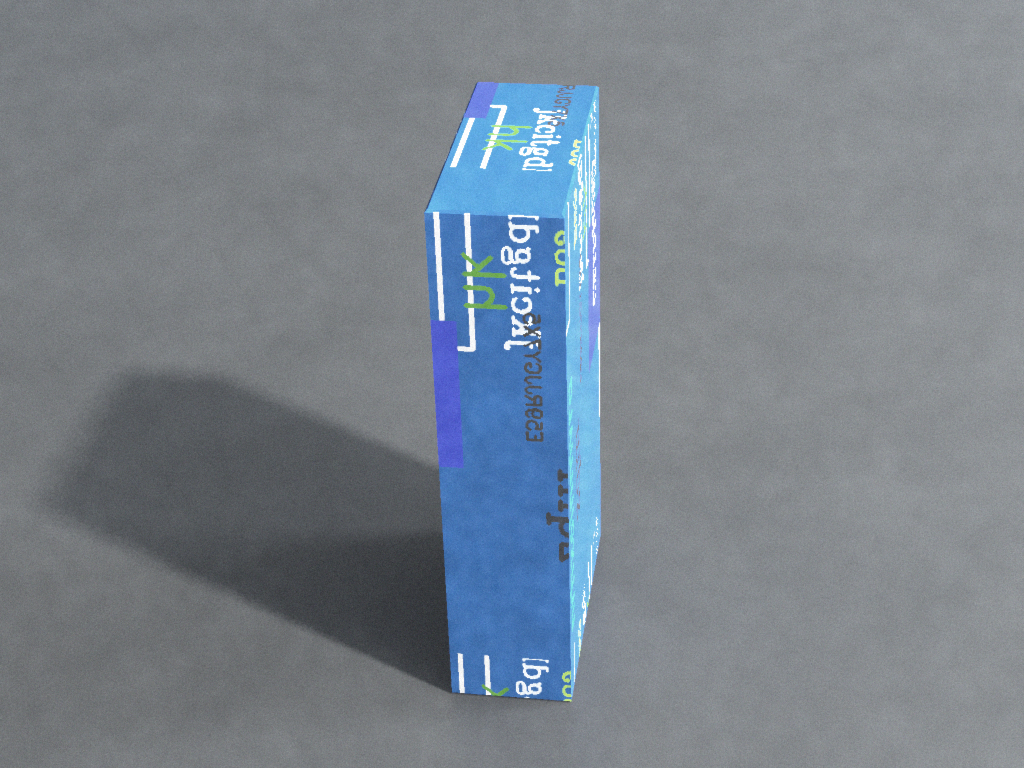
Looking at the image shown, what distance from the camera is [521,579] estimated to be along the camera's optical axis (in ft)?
1.935

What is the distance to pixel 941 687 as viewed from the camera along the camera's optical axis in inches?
24.23

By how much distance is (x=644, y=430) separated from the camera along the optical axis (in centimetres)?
74.8

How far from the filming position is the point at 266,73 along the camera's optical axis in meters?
1.066

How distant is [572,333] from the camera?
1.829 ft

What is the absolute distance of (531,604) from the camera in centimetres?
59.5

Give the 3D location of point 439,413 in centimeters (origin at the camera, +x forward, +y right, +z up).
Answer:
(56.1, -2.1, -0.9)

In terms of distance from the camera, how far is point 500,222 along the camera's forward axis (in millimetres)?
524

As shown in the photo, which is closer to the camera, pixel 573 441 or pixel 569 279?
pixel 569 279

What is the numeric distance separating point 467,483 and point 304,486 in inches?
6.40

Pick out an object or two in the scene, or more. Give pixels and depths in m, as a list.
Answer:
- box (518,383): 0.552 m

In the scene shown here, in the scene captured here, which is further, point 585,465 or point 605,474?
point 605,474

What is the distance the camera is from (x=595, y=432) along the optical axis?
0.648 metres

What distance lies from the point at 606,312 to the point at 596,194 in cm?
22.3

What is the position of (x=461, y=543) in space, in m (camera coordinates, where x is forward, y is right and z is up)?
(0.586, -0.016, -0.049)

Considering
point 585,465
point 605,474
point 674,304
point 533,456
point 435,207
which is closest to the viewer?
point 435,207

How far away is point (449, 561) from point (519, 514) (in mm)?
30

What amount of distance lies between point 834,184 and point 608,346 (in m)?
0.189
